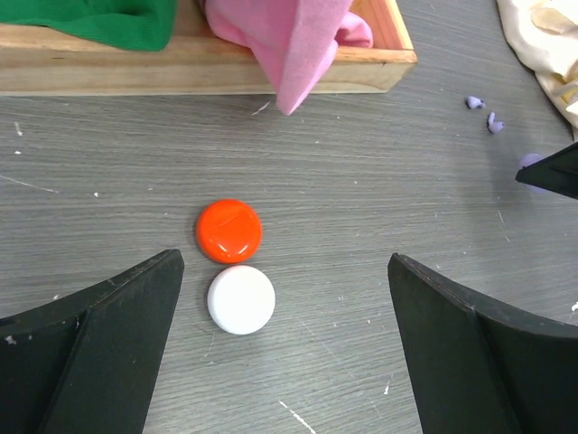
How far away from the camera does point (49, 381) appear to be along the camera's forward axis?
2.64 inches

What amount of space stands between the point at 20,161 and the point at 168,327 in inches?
7.40

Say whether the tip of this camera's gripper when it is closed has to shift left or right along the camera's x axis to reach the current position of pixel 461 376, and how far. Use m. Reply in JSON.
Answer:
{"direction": "right", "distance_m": 0.045}

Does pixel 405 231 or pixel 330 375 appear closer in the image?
pixel 330 375

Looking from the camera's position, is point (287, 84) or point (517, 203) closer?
point (287, 84)

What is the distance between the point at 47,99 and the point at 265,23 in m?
0.175

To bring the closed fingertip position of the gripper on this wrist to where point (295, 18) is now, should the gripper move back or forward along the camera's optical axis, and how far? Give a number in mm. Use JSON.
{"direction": "forward", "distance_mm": 19}

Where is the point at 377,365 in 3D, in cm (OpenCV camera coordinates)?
(7.5, 12.5, 29.9)

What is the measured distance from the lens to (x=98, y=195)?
0.249m

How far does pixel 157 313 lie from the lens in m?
0.121

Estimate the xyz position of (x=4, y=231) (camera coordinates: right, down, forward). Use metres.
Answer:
(-0.181, 0.008, 0.221)

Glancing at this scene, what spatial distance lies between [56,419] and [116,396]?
0.021m

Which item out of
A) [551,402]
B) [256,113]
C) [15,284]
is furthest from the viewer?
[256,113]

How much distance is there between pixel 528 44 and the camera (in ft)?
1.731

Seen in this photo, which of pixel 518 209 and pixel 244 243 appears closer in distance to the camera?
pixel 244 243

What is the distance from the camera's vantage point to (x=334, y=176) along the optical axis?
337mm

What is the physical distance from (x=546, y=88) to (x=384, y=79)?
0.355 meters

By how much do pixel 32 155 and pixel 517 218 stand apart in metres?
0.498

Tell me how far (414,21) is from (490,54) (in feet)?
0.470

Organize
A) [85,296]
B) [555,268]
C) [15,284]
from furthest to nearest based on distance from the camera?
[555,268], [15,284], [85,296]

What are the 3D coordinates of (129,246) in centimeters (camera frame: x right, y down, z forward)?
(-11.3, 2.0, 24.9)

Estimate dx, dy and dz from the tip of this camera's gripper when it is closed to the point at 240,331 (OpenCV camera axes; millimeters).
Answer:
(-32, 62, 98)

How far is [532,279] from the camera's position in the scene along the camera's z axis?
41.1cm

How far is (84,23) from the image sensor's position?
0.736 feet

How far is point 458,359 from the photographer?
3.51 inches

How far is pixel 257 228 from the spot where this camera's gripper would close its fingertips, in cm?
12.4

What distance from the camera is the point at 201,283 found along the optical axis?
0.261 m
